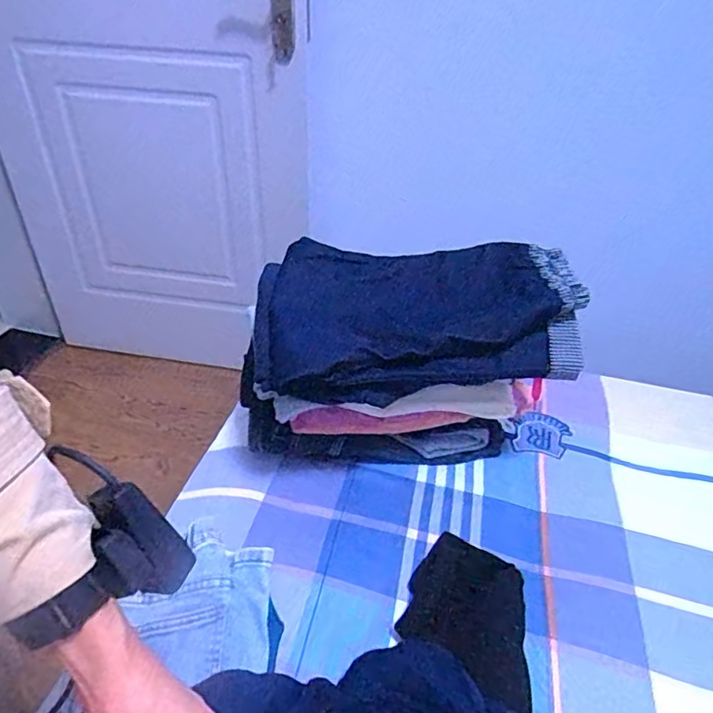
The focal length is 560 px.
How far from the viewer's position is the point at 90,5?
120.1 cm

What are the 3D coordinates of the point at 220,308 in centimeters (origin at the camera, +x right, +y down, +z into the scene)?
(-38.7, -13.6, 159.3)

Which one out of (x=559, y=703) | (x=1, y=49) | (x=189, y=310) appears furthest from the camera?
(x=189, y=310)

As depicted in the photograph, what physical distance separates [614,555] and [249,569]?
0.421 m

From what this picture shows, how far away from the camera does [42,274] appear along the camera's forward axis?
64.66 inches

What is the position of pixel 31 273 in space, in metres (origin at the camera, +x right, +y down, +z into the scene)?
(-0.956, -0.244, 1.643)

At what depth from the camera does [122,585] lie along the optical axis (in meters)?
0.306

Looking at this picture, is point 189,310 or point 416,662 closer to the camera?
point 416,662

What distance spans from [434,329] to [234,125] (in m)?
0.910

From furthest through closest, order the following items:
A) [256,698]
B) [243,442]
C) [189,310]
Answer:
[189,310] → [243,442] → [256,698]

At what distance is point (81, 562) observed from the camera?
29.5 cm

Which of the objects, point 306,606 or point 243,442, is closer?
point 306,606

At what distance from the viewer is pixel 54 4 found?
1207mm

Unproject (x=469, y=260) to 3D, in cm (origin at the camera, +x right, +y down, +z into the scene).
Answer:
(14.4, -12.3, 71.0)

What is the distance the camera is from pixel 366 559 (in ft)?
2.101

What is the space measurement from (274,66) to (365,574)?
102.1 centimetres

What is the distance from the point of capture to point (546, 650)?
0.570 meters

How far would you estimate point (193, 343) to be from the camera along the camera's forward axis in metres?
1.679

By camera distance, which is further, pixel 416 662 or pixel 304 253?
pixel 304 253

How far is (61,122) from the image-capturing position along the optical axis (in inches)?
53.75

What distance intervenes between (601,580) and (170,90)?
4.239 ft

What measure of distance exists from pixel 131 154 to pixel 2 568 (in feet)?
4.445

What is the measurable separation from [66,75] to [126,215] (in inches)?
13.74
